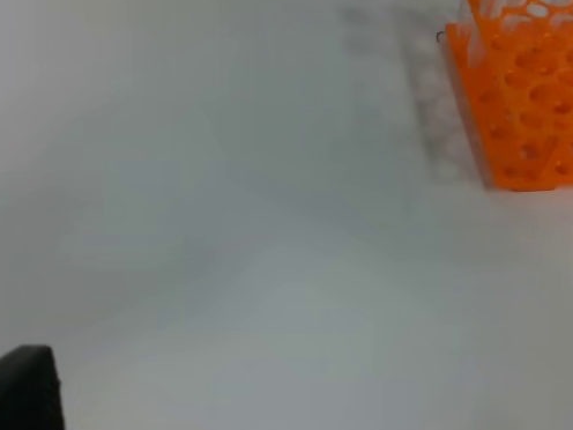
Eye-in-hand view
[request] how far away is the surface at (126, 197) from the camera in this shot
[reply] ~45.8 centimeters
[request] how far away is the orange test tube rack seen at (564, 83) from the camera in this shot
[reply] ~49.0 centimeters
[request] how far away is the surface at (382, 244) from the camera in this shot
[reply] ~44.3 centimeters
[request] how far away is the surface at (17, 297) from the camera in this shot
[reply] ~41.0 centimeters
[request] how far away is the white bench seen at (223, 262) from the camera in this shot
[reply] ~43.0 centimeters
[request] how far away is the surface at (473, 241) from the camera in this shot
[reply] ~44.7 centimeters
